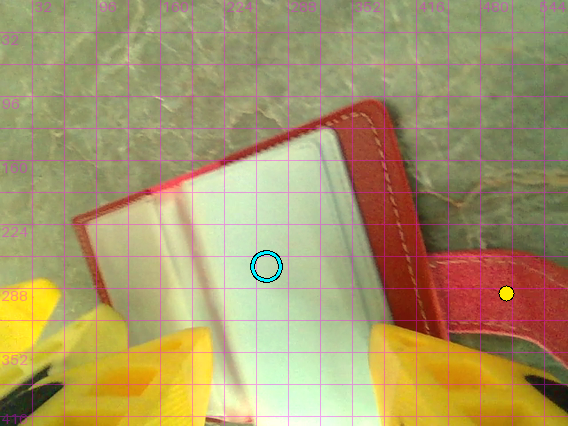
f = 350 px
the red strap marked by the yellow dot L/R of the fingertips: right
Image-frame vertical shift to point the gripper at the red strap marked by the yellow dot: up
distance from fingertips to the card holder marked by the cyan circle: 1 in
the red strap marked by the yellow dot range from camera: 3 in
